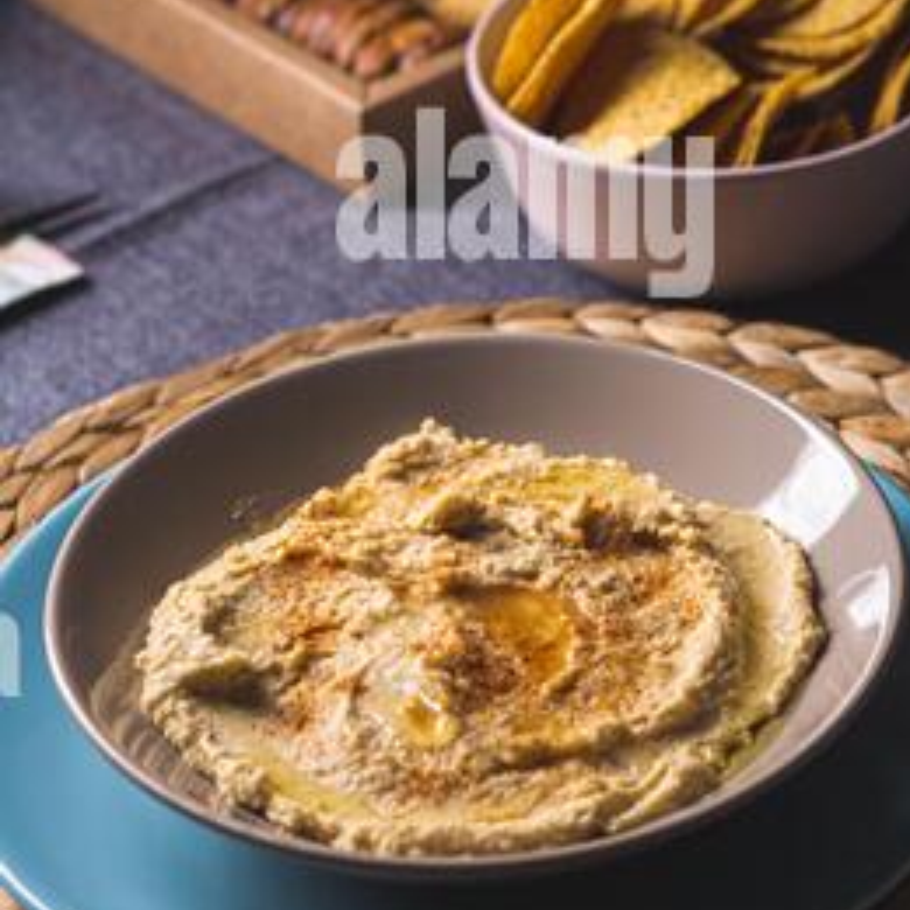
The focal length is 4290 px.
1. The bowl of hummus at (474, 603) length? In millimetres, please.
222 millimetres
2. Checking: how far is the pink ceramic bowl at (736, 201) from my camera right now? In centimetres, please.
131.5 centimetres
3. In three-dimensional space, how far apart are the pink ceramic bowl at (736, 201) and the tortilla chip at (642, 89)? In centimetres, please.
5.1 centimetres
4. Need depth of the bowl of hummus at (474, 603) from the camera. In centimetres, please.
111.6 centimetres
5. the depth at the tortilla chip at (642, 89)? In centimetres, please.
133.8 centimetres
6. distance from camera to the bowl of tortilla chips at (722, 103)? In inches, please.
52.6 inches
